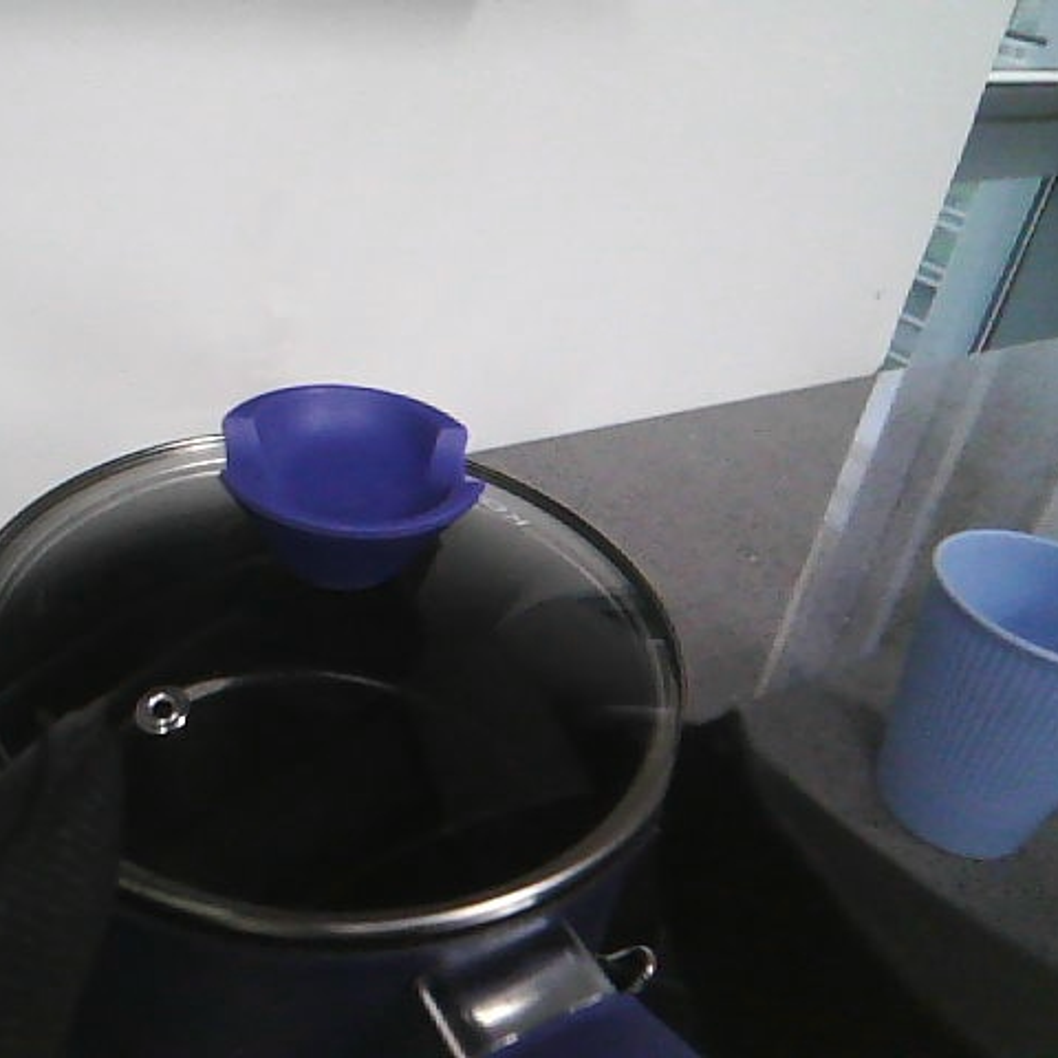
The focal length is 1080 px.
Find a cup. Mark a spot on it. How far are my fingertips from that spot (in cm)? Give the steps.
Where the fingertips would meet: pixel (398, 794), depth ~ 11.6 cm
Cup: pixel (997, 728), depth ~ 37.6 cm
Ahead = object depth - fingertip depth = 37.6 - 11.6 = 26.0 cm
Right of the fingertips ~ 20.4 cm
Down from the fingertips ~ 5.0 cm
Total distance = sqrt(ahead**2 + right**2 + down**2) = sqrt(26.0**2 + 20.4**2 + 5.0**2) = 33.4 cm
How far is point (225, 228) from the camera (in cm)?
47.7
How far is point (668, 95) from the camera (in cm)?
56.9
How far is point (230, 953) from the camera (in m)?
0.19
